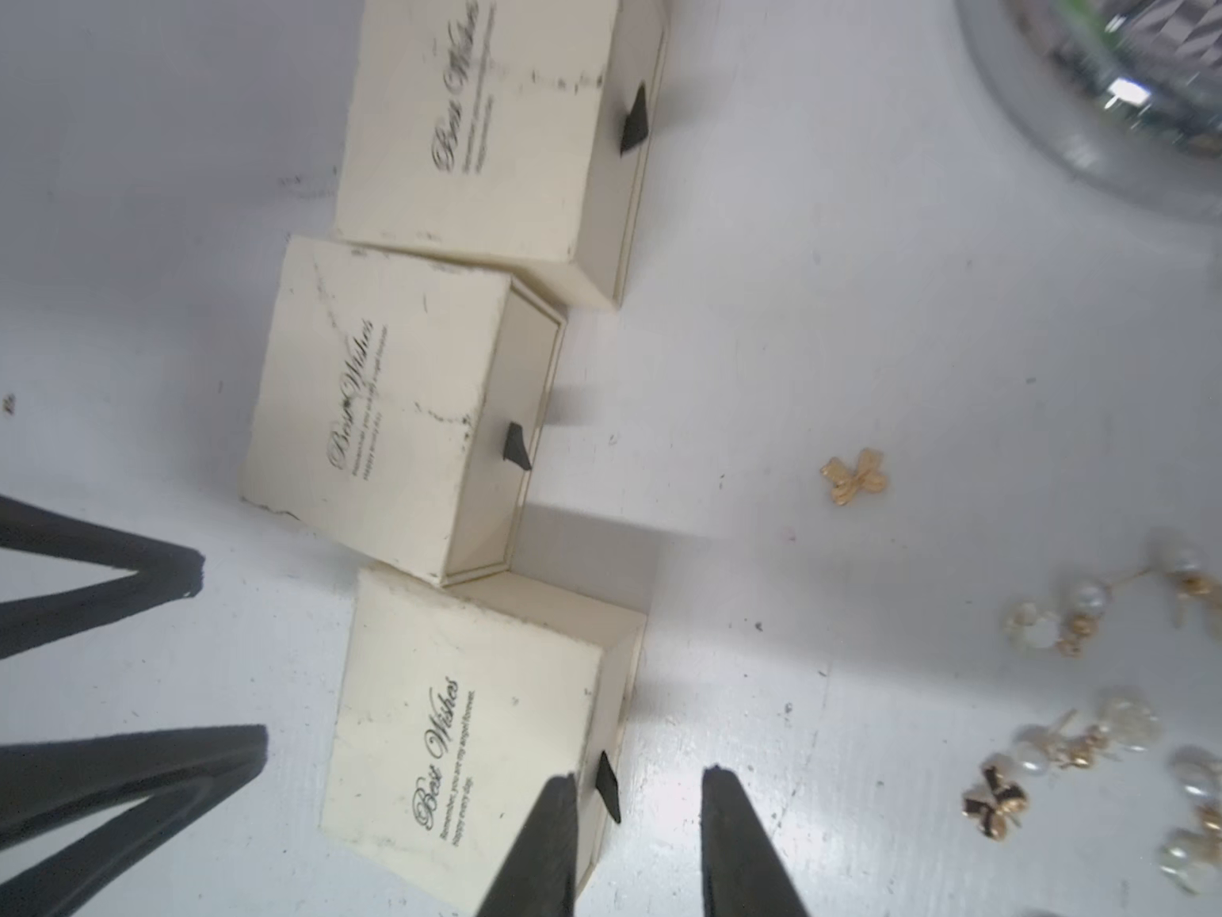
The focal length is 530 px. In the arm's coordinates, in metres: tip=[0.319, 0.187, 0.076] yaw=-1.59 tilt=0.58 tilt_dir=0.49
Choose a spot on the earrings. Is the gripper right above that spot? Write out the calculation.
Earrings: pixel (1124, 724)
Spot straight below the gripper: (671, 682)
Gap right in the picture ≈ 0.107 m
Gap up in the picture ≈ 0.000 m
Picture right, in the arm's axes = (cos(yaw), sin(yaw)) = (cos(-1.59), sin(-1.59)) = (-0.019, -1.000)
Picture up, in the arm's axes = (-sin(yaw), cos(yaw)) = (1.000, -0.019)
Move = gap right × picture right + gap up × picture up = 0.107 × (-0.019, -1.000) + 0.000 × (1.000, -0.019) = (-0.002, -0.107) m
Target = tip + move = (0.319, 0.187) + (-0.002, -0.107) = (0.317, 0.080) m
Length of the move = √((-0.002)² + (-0.107)²) = 0.107 m
Lined up (within 0.02 m)? 0.107 ≥ 0.02, so no
